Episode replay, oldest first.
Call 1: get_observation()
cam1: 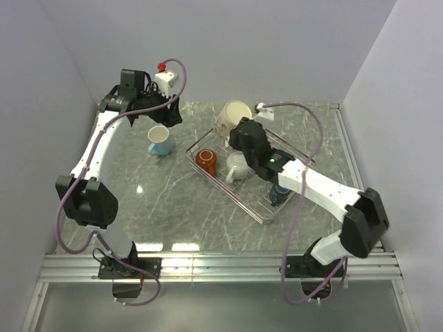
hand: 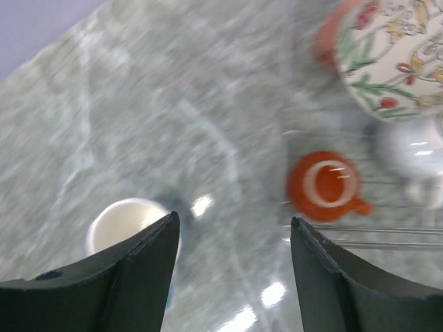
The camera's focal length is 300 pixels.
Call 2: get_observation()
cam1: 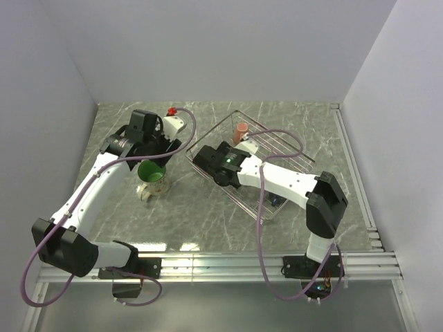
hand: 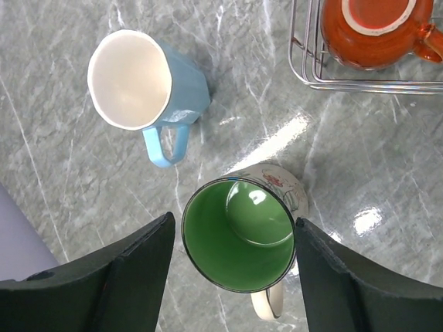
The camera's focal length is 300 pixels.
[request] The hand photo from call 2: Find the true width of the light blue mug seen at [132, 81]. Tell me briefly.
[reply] About 11.0 centimeters, judging by the image.
